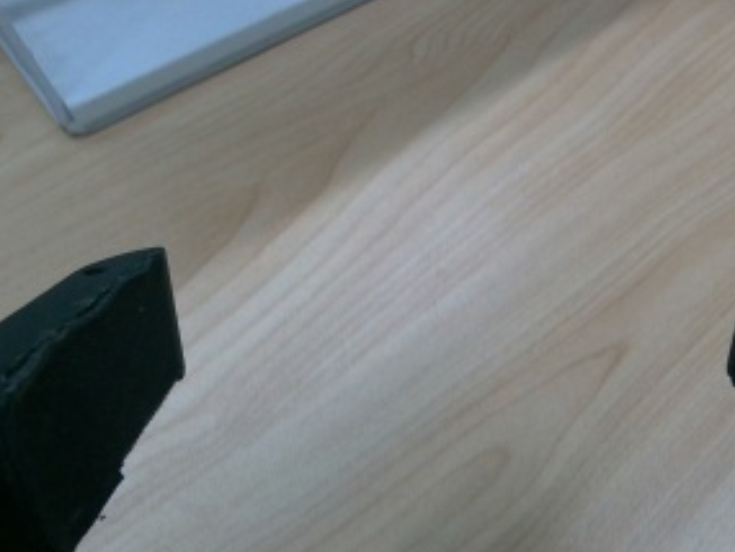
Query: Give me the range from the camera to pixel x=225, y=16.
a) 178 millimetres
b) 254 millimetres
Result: b)
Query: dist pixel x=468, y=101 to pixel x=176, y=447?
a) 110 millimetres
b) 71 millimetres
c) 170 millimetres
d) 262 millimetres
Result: c)
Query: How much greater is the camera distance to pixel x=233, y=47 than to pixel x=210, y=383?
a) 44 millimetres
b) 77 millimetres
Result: b)
